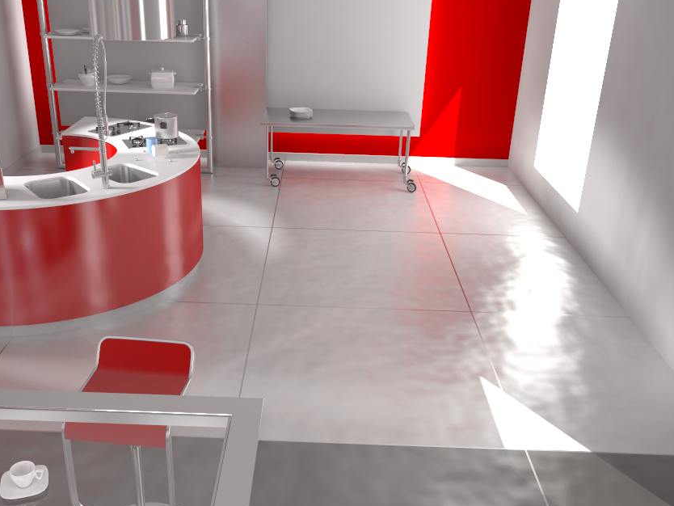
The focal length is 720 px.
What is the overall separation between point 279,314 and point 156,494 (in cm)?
306

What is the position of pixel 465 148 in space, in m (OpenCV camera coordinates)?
(1.48, -1.21, 8.40)

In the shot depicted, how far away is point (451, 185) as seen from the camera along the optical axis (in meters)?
7.75

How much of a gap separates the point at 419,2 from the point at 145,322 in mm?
4636

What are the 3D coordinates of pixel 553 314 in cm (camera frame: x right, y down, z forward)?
(152, 43, 508)

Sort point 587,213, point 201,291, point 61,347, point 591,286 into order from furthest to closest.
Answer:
point 587,213 → point 591,286 → point 201,291 → point 61,347

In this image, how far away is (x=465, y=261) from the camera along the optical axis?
5.87 meters

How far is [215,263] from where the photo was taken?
18.5 feet

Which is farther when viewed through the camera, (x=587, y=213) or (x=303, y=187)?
(x=303, y=187)

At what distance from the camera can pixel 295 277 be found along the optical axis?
544cm

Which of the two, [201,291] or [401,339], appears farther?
[201,291]

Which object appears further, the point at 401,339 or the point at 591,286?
the point at 591,286

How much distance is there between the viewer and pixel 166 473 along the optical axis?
1.92 meters

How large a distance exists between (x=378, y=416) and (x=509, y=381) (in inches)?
34.8

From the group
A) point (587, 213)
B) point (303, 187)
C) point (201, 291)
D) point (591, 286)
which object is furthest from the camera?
point (303, 187)

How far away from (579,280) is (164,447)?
4319mm

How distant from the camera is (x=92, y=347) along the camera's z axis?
4.38m

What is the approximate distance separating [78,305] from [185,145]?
5.29ft

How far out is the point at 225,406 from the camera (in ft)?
7.26

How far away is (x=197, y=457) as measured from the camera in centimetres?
198

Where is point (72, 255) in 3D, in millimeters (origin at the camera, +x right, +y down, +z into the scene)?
(-1632, 17, 4356)

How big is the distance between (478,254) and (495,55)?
2.99 m

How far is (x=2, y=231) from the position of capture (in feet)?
13.6
